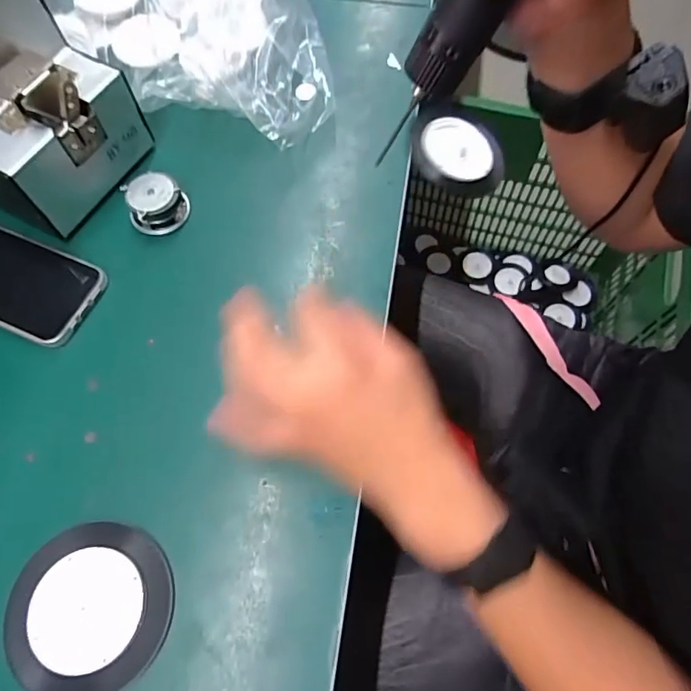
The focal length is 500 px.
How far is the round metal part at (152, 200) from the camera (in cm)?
43.1
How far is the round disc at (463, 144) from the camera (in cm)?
47.4
